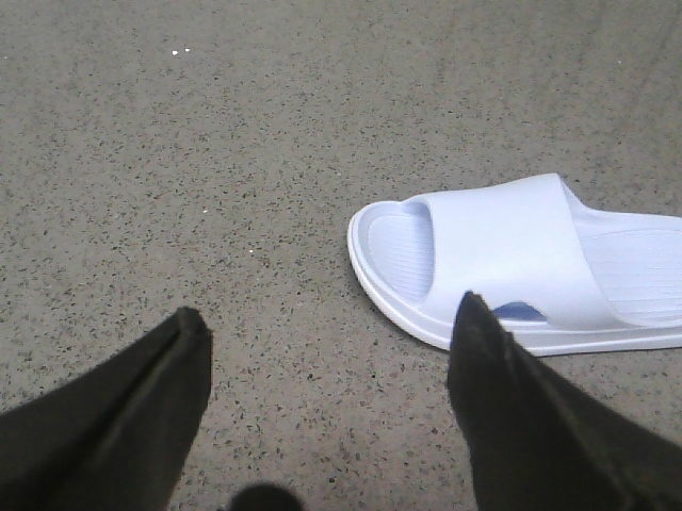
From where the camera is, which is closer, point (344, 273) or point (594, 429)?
point (594, 429)

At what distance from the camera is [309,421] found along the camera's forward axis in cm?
26.1

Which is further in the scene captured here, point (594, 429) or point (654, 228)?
point (654, 228)

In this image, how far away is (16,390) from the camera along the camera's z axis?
26.7cm

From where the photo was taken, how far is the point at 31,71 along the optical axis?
1.507 feet

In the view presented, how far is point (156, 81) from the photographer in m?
0.45

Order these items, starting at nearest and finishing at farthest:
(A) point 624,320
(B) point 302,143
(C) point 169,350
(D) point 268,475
(C) point 169,350, (D) point 268,475, (A) point 624,320, (B) point 302,143

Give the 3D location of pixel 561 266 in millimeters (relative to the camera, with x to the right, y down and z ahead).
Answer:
(110, 18, 265)

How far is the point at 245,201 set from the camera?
36.0cm

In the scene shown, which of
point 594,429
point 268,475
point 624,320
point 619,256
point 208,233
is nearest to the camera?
point 594,429

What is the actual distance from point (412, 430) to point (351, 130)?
24.1 centimetres

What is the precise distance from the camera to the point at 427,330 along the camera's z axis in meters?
0.28

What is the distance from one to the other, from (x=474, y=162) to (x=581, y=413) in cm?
33.5

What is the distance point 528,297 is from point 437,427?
0.261ft

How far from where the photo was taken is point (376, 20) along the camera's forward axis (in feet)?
1.76

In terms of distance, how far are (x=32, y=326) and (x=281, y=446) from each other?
0.16m

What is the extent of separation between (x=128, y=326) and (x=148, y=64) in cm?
27.6

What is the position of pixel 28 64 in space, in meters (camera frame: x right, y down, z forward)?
(-0.278, -0.149, 0.467)

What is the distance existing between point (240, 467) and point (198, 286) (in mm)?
109

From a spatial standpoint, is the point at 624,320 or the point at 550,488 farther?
the point at 624,320

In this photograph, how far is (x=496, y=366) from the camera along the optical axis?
3.79 inches

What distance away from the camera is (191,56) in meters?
0.48

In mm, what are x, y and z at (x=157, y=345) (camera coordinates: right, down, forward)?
(-32, 20, 92)
